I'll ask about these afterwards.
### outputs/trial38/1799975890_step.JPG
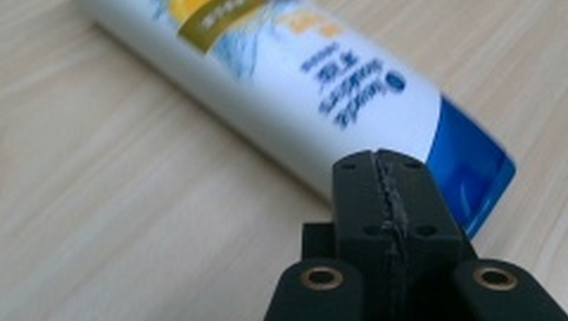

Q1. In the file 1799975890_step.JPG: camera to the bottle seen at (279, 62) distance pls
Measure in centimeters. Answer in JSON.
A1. {"estimate_cm": 16.5}

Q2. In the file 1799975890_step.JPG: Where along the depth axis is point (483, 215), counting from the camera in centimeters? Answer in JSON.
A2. {"estimate_cm": 15.0}

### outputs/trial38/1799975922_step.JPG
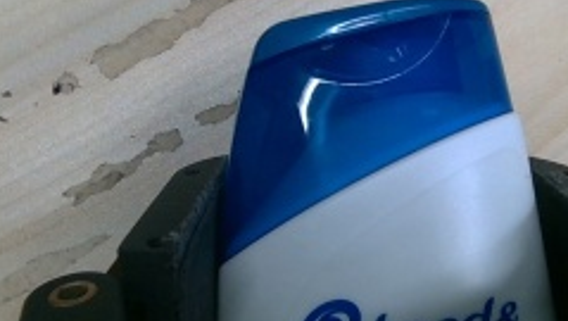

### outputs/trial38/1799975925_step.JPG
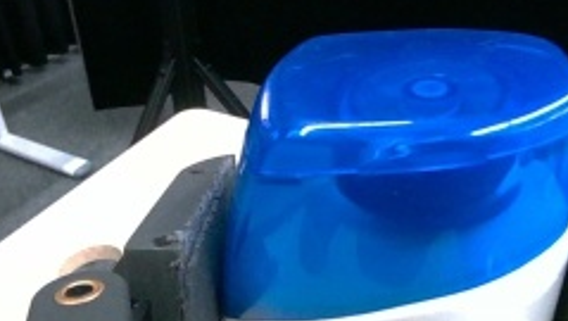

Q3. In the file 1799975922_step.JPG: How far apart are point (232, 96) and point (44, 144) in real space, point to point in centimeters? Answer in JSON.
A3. {"estimate_cm": 4.4}

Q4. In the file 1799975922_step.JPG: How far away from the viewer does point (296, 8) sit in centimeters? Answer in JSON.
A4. {"estimate_cm": 12.6}

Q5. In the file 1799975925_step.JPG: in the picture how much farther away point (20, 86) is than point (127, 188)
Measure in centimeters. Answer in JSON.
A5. {"estimate_cm": 152.2}

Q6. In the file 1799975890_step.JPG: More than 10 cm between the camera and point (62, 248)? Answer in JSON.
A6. {"estimate": true}

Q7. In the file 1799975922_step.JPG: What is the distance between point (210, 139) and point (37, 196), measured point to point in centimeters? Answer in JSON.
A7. {"estimate_cm": 4.1}

